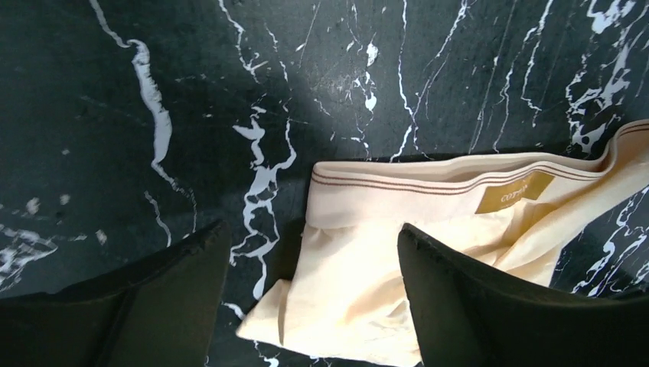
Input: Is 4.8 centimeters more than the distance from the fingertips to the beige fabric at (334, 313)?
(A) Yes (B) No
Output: B
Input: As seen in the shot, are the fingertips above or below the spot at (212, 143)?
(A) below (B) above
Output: A
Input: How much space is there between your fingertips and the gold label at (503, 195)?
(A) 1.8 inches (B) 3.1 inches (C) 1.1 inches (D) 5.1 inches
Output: D
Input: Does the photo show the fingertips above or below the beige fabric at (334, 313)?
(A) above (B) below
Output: A
